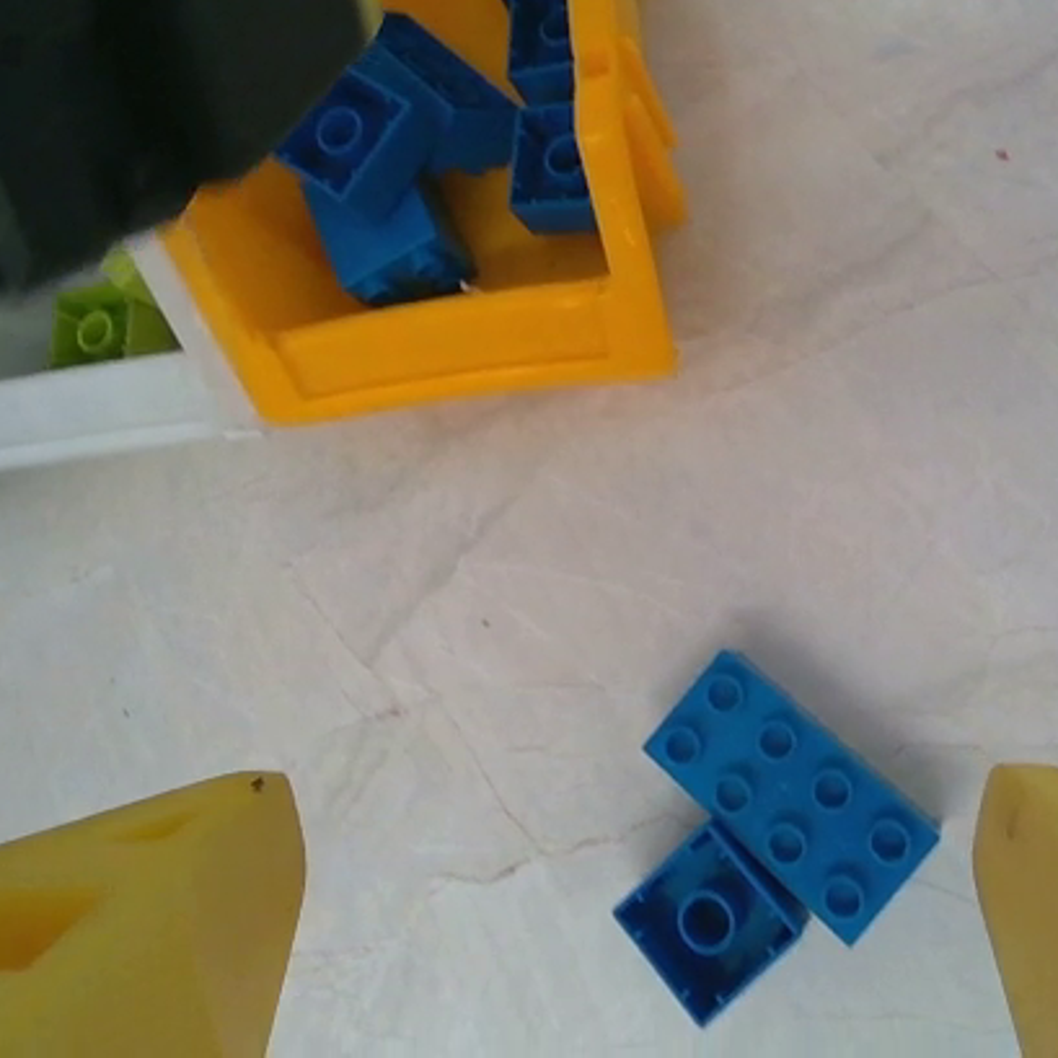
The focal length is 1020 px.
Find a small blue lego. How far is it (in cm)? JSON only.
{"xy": [547, 166], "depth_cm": 28.1}
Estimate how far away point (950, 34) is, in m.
0.284
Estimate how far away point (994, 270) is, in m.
0.265
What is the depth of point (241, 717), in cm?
30.2
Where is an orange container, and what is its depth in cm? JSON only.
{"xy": [565, 309], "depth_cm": 24.9}
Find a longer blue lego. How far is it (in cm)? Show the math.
Location: (829, 826)
Edges: (681, 702), (896, 888)
Apparent span = sqrt((896 - 681)^2 + (888 - 702)^2) = 284 px
Physical span ≈ 6.2 cm
Distance = focal length * physical span / apparent span = 1020 * 6.2 / 284 = 22.3 cm
